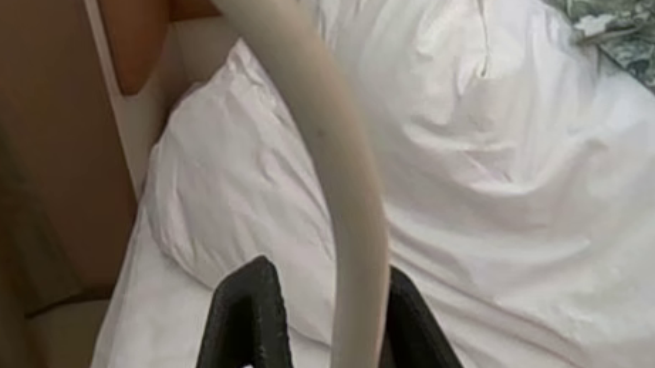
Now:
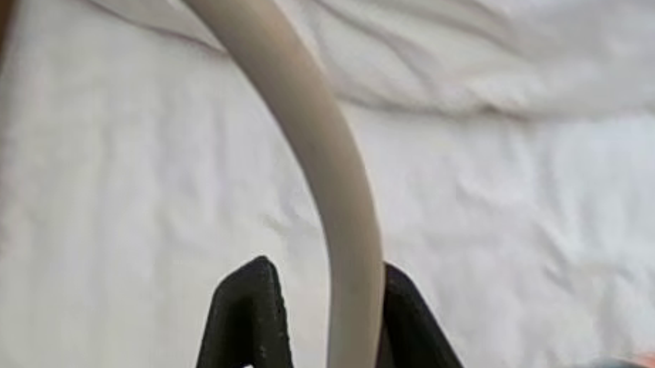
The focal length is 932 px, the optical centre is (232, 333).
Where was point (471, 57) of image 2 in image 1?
out of view
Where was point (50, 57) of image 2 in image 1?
[147, 325]
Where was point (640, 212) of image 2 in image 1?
out of view
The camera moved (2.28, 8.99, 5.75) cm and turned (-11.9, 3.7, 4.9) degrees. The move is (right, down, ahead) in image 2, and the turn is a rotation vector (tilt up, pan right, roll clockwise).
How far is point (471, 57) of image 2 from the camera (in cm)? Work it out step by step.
Same point in image 1: out of view, so can't triangulate
Estimated depth ≈ 92.8 cm
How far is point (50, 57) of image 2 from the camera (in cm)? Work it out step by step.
Same point in image 1: (147, 325)
Lens distortion: small
With the camera's turn undone = (147, 325) rotated by (11.9, -3.7, -4.9) degrees = (74, 138)
Parallax in y = 138 - 57 = 81 px
Pixels from centre = 138 - 333 = -195 px
Depth = (focal length * move down - pixels from centre * move ahead) / parallax = (932 * 8.99 - (-195) * 5.75) / 81 = (8378.68 - (-1121.25)) / 81 = 9499.93 / 81 = 117.3 cm
